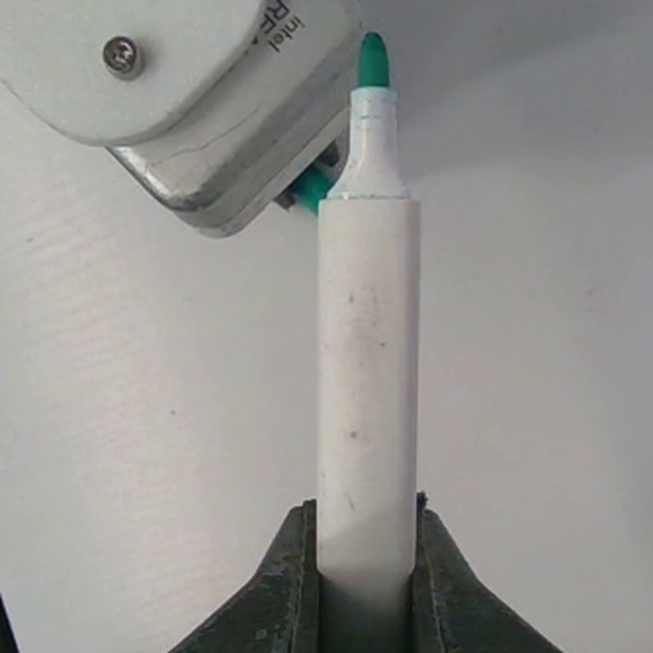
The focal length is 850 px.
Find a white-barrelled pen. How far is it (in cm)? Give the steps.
Position in the image: (368, 212)
Endpoints: (317, 456), (415, 456)
Size in the image = 415 − 317 = 98 px
Physical size ≈ 1.2 cm
Depth = focal length × physical size / size in the image = 850 × 1.2 / 98 = 10.4 cm
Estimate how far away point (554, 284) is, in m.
0.28
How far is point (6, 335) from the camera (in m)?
0.30
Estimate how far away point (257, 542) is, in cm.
29.2
